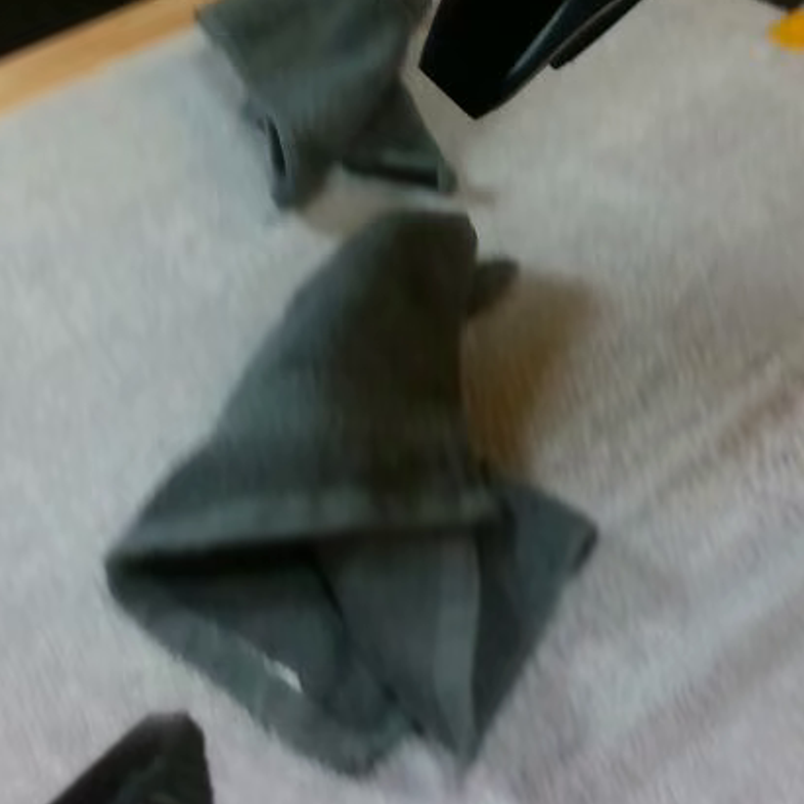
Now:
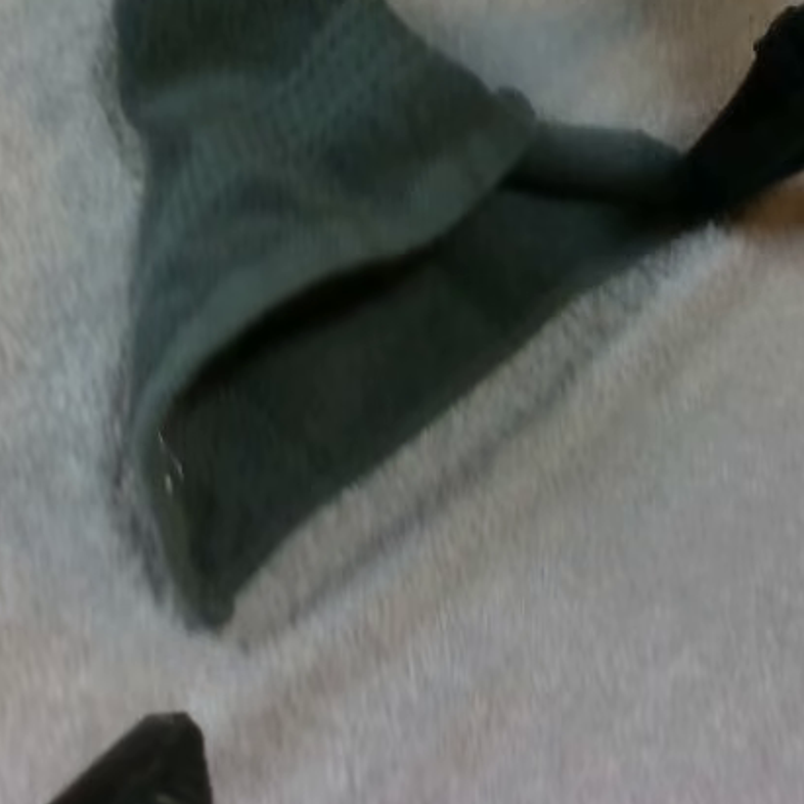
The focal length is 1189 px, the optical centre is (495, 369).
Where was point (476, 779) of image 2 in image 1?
out of view
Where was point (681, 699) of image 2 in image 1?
out of view
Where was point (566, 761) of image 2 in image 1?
out of view
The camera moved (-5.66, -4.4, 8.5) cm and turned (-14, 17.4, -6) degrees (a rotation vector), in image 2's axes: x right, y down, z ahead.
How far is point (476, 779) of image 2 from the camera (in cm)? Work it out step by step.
Same point in image 1: out of view, so can't triangulate
Depth by eye: about 33.2 cm
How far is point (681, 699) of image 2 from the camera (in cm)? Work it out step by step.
Same point in image 1: out of view, so can't triangulate
Depth by eye: about 36.1 cm
